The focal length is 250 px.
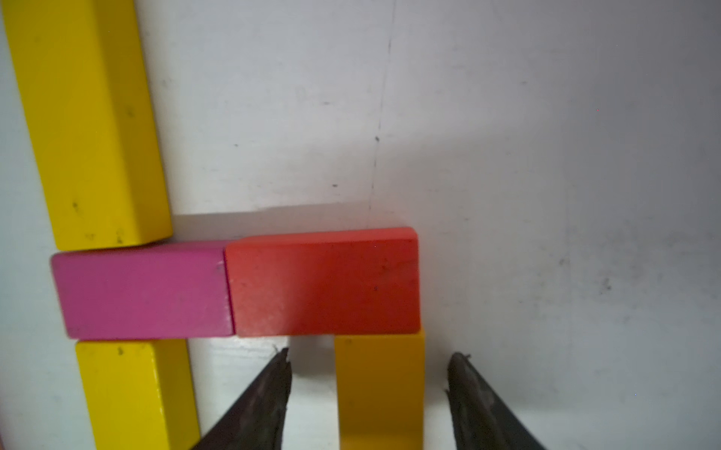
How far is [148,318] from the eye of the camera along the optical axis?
0.085 m

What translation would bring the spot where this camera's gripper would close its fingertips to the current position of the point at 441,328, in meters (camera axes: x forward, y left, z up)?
(0.001, -0.026, 0.014)

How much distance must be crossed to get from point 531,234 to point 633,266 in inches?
1.49

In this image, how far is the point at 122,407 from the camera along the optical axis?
0.092 metres

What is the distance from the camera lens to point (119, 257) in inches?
3.20

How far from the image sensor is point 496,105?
0.083 meters

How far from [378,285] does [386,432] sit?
1.90 inches

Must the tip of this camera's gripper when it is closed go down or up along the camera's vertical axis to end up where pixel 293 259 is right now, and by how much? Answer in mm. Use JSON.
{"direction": "up", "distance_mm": 41}

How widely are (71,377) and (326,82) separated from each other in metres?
0.158

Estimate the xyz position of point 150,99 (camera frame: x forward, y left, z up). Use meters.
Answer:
(0.086, 0.071, 0.040)

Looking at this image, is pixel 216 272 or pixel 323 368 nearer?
pixel 216 272

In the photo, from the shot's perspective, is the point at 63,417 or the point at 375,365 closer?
the point at 375,365

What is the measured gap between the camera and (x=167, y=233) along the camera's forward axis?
0.297 ft

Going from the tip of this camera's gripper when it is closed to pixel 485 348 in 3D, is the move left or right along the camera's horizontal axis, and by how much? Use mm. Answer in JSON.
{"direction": "right", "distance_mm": 43}

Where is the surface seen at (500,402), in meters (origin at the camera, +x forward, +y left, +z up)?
(0.072, -0.040, -0.048)

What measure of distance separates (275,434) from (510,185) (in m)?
0.113

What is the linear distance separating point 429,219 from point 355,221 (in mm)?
26

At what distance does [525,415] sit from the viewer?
10.1 centimetres

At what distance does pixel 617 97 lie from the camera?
8.2cm

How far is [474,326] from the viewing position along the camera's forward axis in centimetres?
9.5

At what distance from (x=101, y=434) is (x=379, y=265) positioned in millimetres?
123

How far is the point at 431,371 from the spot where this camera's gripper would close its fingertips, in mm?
23

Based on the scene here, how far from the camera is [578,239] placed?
0.289 feet

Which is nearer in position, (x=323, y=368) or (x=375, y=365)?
(x=375, y=365)

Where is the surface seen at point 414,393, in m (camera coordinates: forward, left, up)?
(0.083, -0.018, -0.052)
